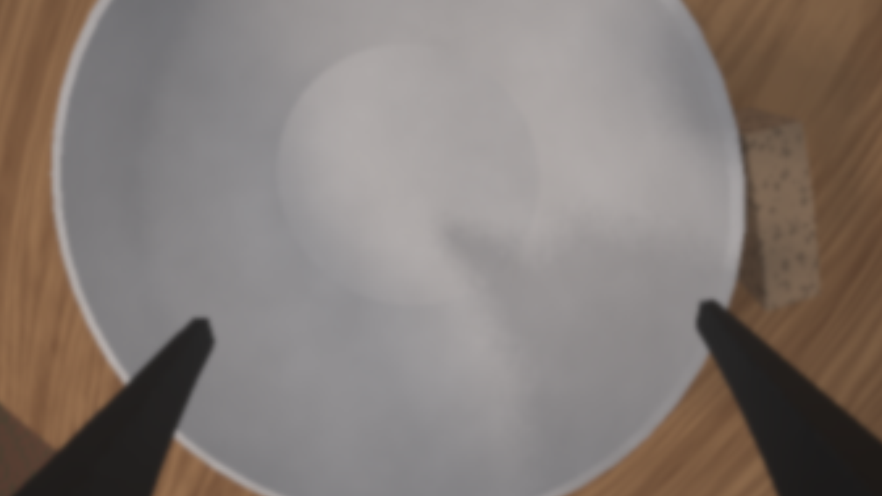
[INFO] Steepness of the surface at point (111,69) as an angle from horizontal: 83 degrees
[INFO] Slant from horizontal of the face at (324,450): 74 degrees
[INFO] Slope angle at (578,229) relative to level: 40 degrees
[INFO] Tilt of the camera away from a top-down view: 20 degrees
